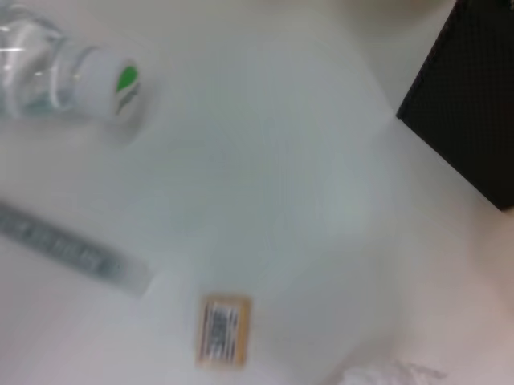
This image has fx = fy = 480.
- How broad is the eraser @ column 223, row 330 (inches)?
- My estimate is 0.9 in.
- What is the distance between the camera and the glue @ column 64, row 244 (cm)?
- The depth is 23.6 cm.
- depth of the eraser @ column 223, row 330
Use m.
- That's 0.224 m.
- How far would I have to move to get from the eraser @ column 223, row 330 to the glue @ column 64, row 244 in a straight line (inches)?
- Best guess: 3.4 in.
